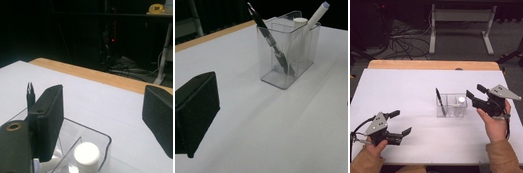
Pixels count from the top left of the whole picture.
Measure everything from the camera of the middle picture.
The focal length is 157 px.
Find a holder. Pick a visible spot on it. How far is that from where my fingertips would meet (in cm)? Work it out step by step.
Where the fingertips would meet: pixel (279, 79), depth ~ 10.8 cm
Holder: pixel (287, 50), depth ~ 23.3 cm
Forward = object depth - fingertip depth = 23.3 - 10.8 = 12.5 cm
Right of the fingertips ~ 1.8 cm
Down from the fingertips ~ -4.8 cm
Straight-line distance = sqrt(forward**2 + right**2 + down**2) = sqrt(12.5**2 + 1.8**2 + (-4.8)**2) = 13.5 cm
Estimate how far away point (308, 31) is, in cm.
26.6
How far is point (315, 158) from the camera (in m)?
0.179
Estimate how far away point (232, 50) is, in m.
0.414
